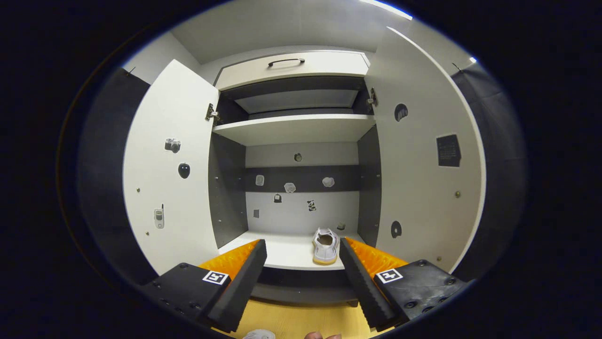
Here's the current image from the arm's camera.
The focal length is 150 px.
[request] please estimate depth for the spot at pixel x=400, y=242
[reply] About 0.220 metres
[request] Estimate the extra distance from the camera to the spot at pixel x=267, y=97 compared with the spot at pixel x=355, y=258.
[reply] About 0.389 metres
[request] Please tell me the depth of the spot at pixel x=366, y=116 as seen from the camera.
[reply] About 0.355 metres
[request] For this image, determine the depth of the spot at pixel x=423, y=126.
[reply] About 0.158 metres
